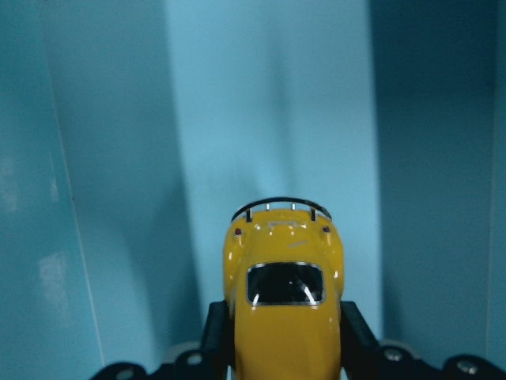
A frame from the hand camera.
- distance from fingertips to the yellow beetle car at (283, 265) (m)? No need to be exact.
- Approximately 0.04 m.
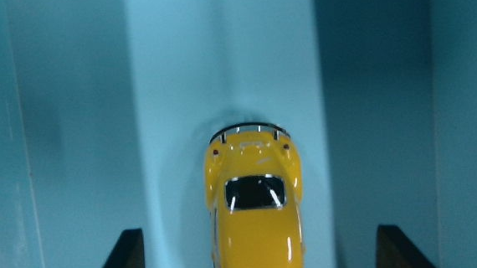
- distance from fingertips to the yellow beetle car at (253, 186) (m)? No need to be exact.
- Approximately 0.02 m.
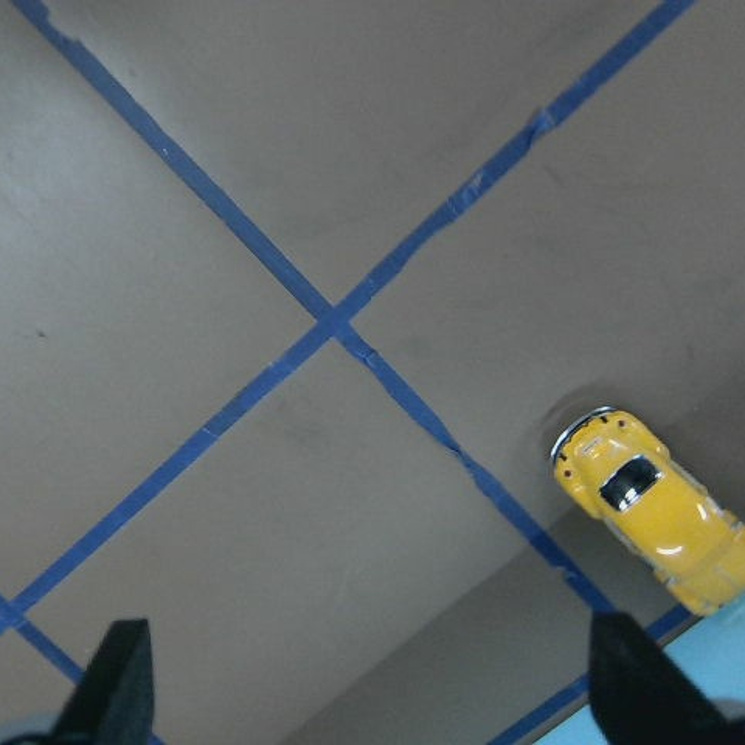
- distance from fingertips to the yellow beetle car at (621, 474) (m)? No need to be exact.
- Approximately 0.22 m.
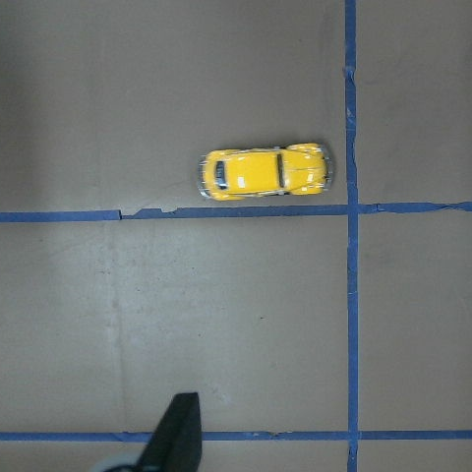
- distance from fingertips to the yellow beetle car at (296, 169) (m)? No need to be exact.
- Approximately 0.29 m.
